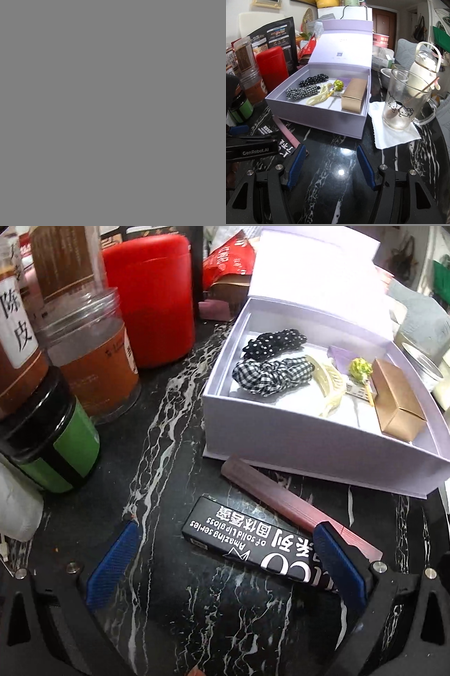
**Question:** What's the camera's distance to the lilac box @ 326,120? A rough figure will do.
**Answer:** 7 inches

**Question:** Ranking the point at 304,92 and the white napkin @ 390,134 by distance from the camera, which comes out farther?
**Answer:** The point at 304,92

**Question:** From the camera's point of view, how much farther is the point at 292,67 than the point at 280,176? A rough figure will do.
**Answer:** 13 inches

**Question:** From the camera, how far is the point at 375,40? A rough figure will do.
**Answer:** 16 inches

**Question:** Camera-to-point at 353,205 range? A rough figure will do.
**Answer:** 4 inches

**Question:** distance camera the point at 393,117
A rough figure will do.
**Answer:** 7 inches

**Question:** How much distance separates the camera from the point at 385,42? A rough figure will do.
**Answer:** 15 inches

